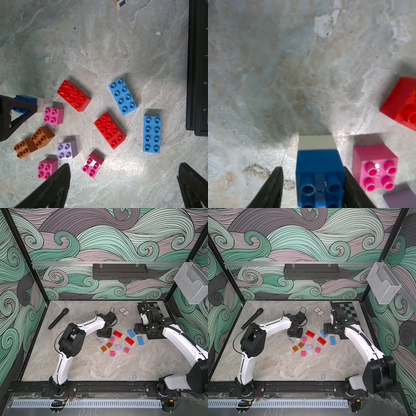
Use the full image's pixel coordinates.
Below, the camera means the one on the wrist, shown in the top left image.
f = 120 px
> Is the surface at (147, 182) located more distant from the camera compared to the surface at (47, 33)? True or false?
false
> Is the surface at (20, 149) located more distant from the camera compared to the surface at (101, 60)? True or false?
true
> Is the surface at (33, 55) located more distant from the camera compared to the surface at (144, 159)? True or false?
true
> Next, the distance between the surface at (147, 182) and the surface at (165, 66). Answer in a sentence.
The distance separating the surface at (147, 182) and the surface at (165, 66) is roughly 220 mm.
